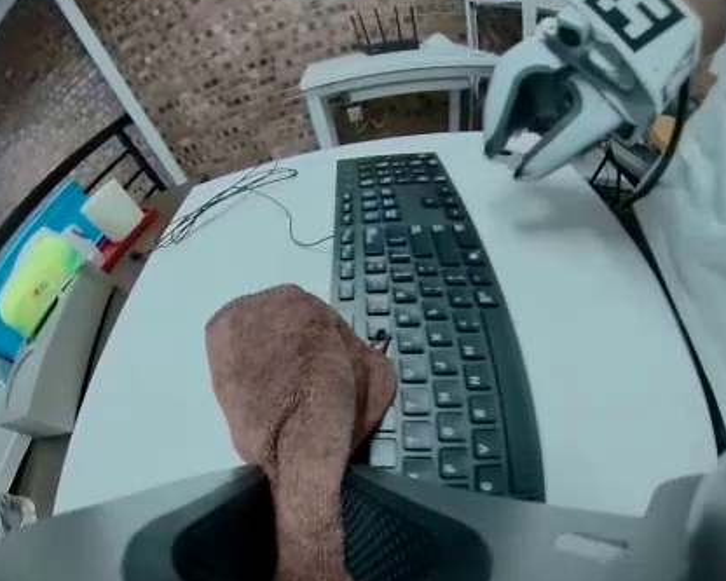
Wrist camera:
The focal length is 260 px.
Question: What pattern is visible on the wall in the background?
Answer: The wall displays a brick pattern with a mixture of lighter and darker bricks.

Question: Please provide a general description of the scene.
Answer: A robotic gripper is holding a brown cloth over a white table on which a dark keyboard and its cable rest. A second robotic gripper is visible at the upper right, and a brick wall stands in the background. Various brightly coloured items are located to the left of the table.

Question: If you measured straight from the surface at column 435, row 513 to the surface at column 295, row 423 with a ruler, what would you get (cm)?
Answer: Roughly 5.5 cm.

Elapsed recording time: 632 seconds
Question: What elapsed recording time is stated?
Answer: 632 seconds

Question: Depth reading at the brown cloth @ column 297, row 389 (cm)?
Answer: Roughly 9.1 cm.

Question: whether the surface at column 435, row 513 is farther from the viewer than the surface at column 63, row 211
Yes or no?
Answer: No.

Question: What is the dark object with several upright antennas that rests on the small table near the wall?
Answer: A wireless router

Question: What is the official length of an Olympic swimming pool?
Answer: 50 metres

Question: What's the distance between the brown cloth @ column 297, row 389 and the surface at column 88, row 159 (cm)?
Answer: Roughly 287.7 cm.

